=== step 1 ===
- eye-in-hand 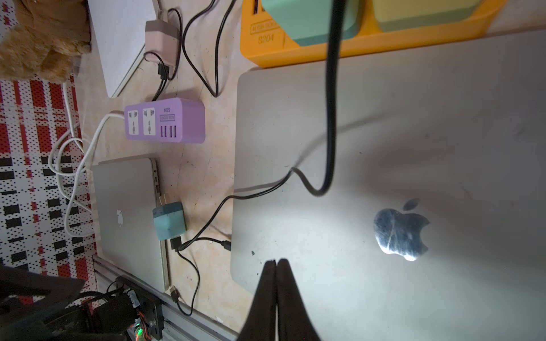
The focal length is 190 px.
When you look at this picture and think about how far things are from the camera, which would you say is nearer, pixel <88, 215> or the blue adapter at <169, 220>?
the blue adapter at <169, 220>

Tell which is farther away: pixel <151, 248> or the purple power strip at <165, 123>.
pixel <151, 248>

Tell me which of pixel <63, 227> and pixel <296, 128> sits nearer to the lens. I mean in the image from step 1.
pixel <296, 128>

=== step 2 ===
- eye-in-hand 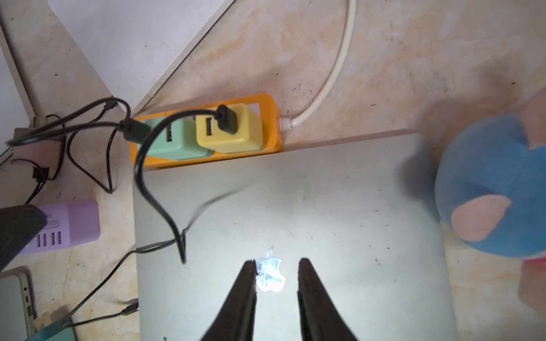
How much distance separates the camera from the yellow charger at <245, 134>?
13.1 centimeters

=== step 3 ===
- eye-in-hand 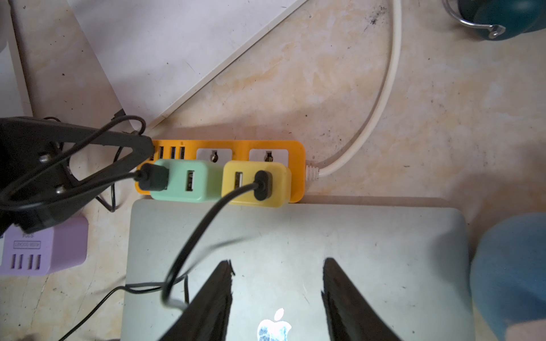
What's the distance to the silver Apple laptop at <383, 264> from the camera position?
15.5 centimeters

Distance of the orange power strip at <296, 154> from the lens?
16.2 centimeters

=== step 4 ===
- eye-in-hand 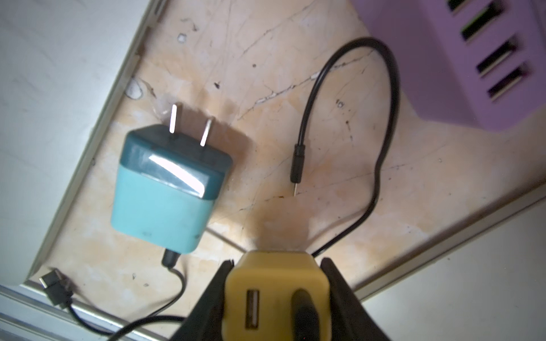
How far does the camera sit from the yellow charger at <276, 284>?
7.4 centimeters

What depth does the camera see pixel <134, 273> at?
12.8 centimeters

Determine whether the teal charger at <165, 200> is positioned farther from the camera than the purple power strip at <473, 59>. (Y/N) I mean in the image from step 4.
Y

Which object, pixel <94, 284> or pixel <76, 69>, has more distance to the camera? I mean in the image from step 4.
pixel <94, 284>

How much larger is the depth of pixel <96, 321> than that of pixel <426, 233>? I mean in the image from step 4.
2.2 centimeters

